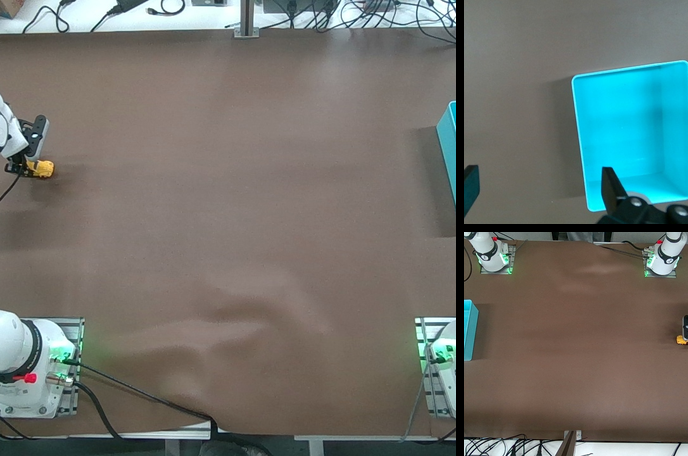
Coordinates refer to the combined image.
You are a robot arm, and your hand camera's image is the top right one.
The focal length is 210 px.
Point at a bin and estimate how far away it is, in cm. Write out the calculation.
Location: (629, 127)
Edge pixels: (629, 68), (646, 196)
Size in pixels = √((646 - 629)² + (196 - 68)²) = 129 px
Real size ≈ 31.8 cm
Depth = focal length · real size / size in pixels = 210 · 31.8 / 129 = 51.8 cm
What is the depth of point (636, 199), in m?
0.104
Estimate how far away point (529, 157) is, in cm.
56.3
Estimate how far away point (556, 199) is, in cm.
58.7
